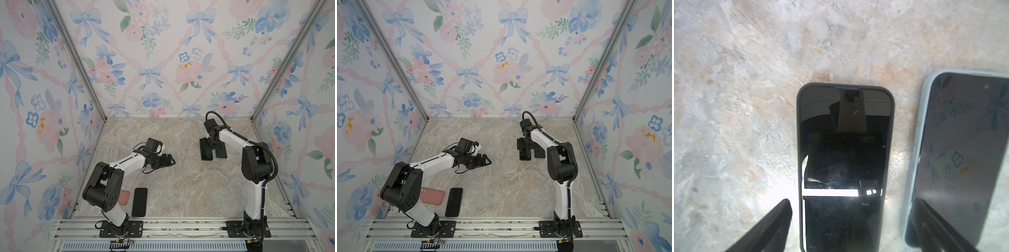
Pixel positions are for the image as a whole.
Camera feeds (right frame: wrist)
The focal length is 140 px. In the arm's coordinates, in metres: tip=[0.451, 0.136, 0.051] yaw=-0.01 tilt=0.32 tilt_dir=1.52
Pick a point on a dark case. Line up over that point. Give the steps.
Dark case: pixel (845, 153)
Going straight down, the gripper lands at: (850, 185)
Offset right in the image ≈ -0.004 m
Offset up in the image ≈ 0.028 m
Image right, in the arm's axes = (cos(yaw), sin(yaw)) = (cos(-0.01), sin(-0.01)) = (1.000, -0.010)
Image up, in the arm's axes = (-sin(yaw), cos(yaw)) = (0.010, 1.000)
Move = offset right · image right + offset up · image up = -0.004 · (1.000, -0.010) + 0.028 · (0.010, 1.000) = (-0.004, 0.028) m
Target = tip + move = (0.451, 0.136) + (-0.004, 0.028) = (0.447, 0.164) m
Distance to move = √((-0.004)² + 0.028²) = 0.028 m
Already lined up (within 0.02 m)? 0.028 ≥ 0.02, so no
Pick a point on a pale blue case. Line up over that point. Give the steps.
Pale blue case: pixel (967, 153)
Going straight down, the gripper lands at: (850, 185)
Offset right in the image ≈ 0.094 m
Offset up in the image ≈ 0.027 m
Image right, in the arm's axes = (cos(yaw), sin(yaw)) = (cos(-0.01), sin(-0.01)) = (1.000, -0.010)
Image up, in the arm's axes = (-sin(yaw), cos(yaw)) = (0.010, 1.000)
Move = offset right · image right + offset up · image up = 0.094 · (1.000, -0.010) + 0.027 · (0.010, 1.000) = (0.094, 0.026) m
Target = tip + move = (0.451, 0.136) + (0.094, 0.026) = (0.545, 0.162) m
Distance to move = √(0.094² + 0.026²) = 0.098 m
Already lined up (within 0.02 m)? 0.098 ≥ 0.02, so no
